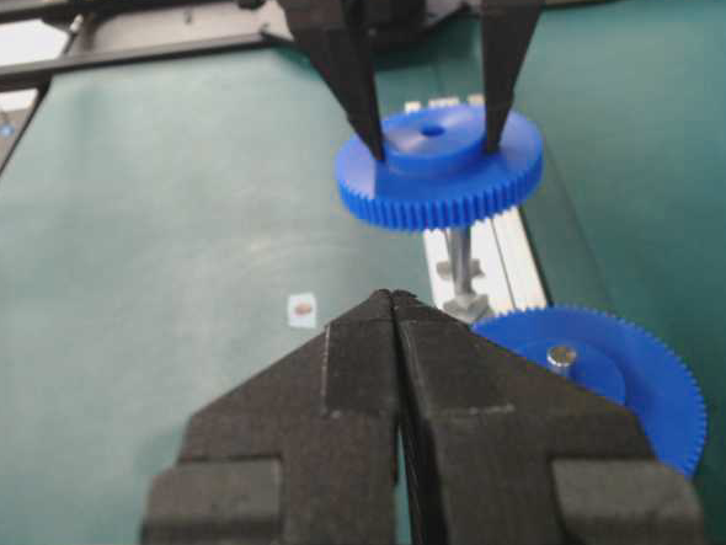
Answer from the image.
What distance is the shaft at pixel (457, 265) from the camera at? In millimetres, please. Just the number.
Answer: 470
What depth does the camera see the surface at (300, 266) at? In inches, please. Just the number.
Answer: 23.2
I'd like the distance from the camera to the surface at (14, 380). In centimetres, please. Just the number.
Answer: 53.4
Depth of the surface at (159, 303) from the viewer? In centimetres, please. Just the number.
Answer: 57.8
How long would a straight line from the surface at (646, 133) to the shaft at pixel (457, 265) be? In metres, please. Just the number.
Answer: 0.292
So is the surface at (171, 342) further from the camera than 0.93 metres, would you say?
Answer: No.
